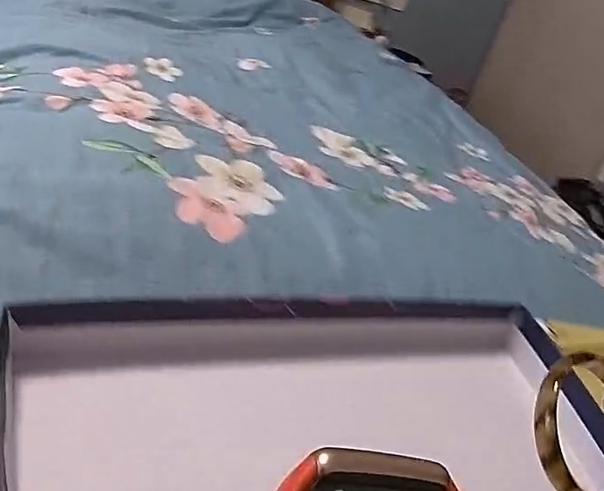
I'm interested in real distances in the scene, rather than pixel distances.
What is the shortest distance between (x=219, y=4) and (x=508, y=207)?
106.6cm

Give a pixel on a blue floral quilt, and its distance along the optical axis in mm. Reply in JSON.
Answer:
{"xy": [90, 150], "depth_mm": 478}

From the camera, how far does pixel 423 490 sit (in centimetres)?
12.2

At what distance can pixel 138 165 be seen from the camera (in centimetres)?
48.5

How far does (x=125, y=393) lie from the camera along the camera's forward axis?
0.732 ft

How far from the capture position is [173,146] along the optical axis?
549 mm

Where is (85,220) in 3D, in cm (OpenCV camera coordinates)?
(-17.0, -2.5, 41.4)

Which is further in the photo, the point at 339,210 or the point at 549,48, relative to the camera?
the point at 549,48

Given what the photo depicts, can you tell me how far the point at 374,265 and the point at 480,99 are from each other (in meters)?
2.346

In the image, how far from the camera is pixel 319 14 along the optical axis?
178.2 cm

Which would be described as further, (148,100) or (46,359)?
(148,100)

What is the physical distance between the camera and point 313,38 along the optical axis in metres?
1.466

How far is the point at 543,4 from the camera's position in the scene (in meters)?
2.172

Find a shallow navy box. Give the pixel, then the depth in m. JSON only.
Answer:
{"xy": [180, 419], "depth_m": 0.221}

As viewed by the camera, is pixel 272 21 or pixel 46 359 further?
pixel 272 21

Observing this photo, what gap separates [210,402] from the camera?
233 mm

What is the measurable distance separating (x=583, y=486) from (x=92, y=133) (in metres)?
0.499

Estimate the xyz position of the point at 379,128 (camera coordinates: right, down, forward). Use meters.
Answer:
(0.137, -0.212, 0.964)

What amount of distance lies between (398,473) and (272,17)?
1647mm

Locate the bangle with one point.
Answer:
[549,409]
